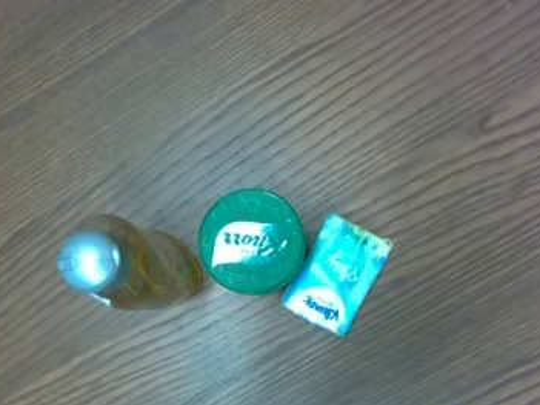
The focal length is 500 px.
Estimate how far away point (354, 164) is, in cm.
37.5
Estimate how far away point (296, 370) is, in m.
0.381
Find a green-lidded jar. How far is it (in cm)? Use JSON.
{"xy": [251, 236], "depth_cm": 29.9}
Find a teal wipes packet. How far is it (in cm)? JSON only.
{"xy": [325, 293], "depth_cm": 35.2}
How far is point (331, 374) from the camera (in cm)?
37.6
